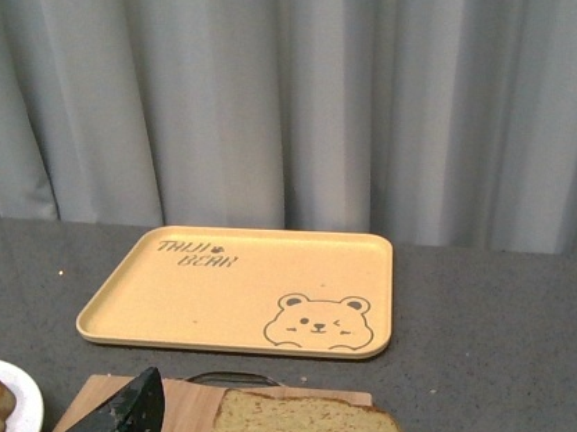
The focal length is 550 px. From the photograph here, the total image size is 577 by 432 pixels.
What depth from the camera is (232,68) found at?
633 mm

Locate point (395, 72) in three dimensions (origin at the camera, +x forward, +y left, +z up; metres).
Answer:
(0.652, -0.127, 0.167)

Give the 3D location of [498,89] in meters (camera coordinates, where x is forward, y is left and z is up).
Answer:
(0.639, -0.246, 0.148)

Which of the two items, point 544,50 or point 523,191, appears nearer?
point 544,50

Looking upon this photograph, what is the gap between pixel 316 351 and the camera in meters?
0.502

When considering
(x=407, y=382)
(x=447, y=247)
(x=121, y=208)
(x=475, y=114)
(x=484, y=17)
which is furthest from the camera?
(x=121, y=208)

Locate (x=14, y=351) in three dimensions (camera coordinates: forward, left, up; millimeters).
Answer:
(546, 264, -132)

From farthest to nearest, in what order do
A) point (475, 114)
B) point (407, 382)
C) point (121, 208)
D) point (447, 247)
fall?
point (121, 208), point (447, 247), point (475, 114), point (407, 382)

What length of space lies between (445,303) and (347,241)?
0.532 feet

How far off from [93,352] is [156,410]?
1.581 feet

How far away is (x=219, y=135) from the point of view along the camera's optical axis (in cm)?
67.1

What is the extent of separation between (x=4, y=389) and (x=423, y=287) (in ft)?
1.365

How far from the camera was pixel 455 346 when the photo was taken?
0.512 meters

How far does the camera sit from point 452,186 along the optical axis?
66.5cm

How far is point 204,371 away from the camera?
503mm

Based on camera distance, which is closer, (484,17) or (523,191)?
(484,17)

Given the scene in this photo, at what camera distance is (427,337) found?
53.0 centimetres

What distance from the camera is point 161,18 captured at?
641 mm

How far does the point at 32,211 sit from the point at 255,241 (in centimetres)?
32.0

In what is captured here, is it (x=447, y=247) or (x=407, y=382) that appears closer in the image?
(x=407, y=382)

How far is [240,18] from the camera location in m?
0.610

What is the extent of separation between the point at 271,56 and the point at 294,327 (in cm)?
30.6

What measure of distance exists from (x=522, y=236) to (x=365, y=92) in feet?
0.895
